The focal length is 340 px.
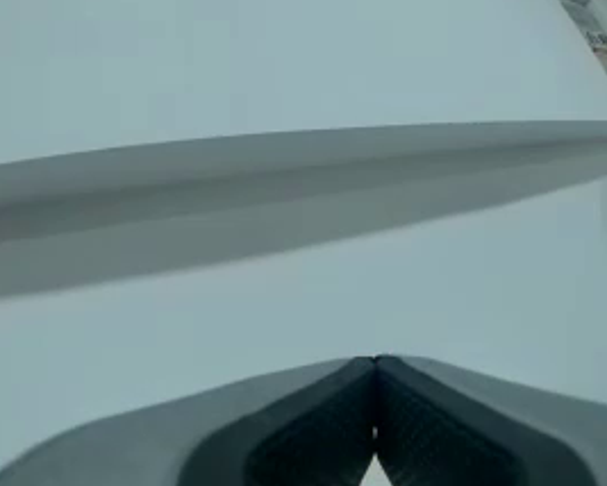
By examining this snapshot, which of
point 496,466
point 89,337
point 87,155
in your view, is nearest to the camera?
point 496,466

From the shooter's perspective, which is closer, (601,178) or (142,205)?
(142,205)

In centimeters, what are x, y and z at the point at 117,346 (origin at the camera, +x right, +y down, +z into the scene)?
(-29.5, 16.5, 52.7)

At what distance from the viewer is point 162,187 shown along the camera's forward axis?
592mm

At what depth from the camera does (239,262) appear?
1.947 feet

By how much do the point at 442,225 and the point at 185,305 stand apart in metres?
0.516

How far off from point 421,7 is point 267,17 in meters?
0.380

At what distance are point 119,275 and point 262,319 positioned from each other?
0.797ft

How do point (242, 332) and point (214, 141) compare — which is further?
point (242, 332)

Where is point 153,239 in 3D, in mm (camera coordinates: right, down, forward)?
(-252, -2, 575)

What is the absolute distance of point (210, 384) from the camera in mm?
542

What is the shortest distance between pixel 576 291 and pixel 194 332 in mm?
885

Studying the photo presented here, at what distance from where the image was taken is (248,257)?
1.963ft

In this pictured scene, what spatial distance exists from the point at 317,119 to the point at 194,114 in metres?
0.183

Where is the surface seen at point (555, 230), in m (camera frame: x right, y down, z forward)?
(0.657, -0.018, 0.749)

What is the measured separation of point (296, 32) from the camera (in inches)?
21.65

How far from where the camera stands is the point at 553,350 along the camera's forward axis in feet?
2.185

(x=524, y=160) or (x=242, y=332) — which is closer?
(x=242, y=332)

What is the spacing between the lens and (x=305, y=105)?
514 millimetres

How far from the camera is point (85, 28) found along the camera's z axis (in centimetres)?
47.1

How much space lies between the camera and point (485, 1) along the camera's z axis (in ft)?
2.387

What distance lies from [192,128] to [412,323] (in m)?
0.504

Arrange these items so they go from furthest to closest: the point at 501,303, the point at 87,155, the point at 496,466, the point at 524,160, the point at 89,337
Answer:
the point at 524,160 > the point at 501,303 > the point at 89,337 > the point at 87,155 > the point at 496,466
